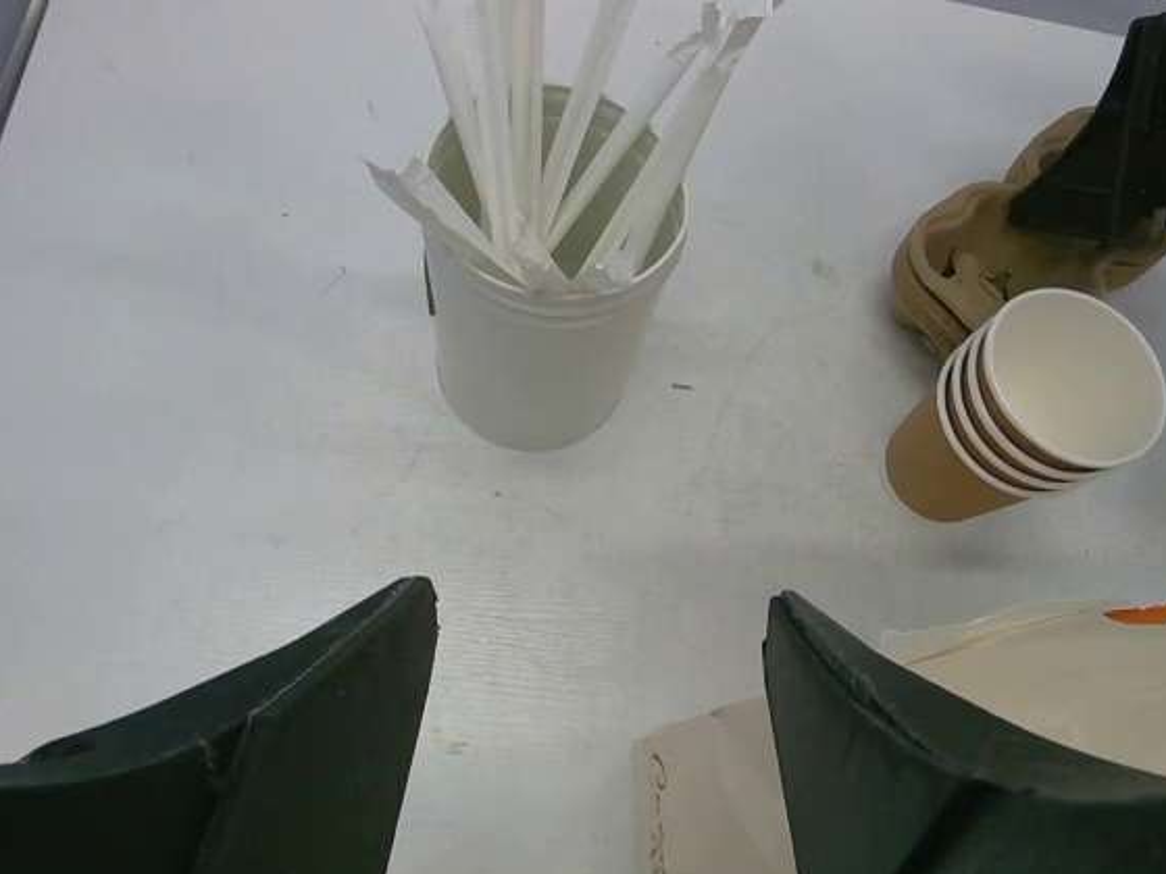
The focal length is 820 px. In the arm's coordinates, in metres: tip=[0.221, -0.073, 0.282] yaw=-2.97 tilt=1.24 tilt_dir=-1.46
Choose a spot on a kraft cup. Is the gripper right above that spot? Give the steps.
Kraft cup: pixel (1075, 394)
Spot straight below the gripper: (520, 727)
Offset right in the picture ≈ 0.242 m
Offset up in the picture ≈ 0.148 m
Picture right, in the arm's axes = (cos(yaw), sin(yaw)) = (cos(-2.97), sin(-2.97)) = (-0.985, -0.171)
Picture up, in the arm's axes = (-sin(yaw), cos(yaw)) = (0.171, -0.985)
Move = offset right × picture right + offset up × picture up = 0.242 × (-0.985, -0.171) + 0.148 × (0.171, -0.985) = (-0.213, -0.187) m
Goal = tip + move = (0.221, -0.073) + (-0.213, -0.187) = (0.008, -0.260) m
Length of the move = √((-0.213)² + (-0.187)²) = 0.283 m
Lined up (within 0.02 m)? 0.283 ≥ 0.02, so no
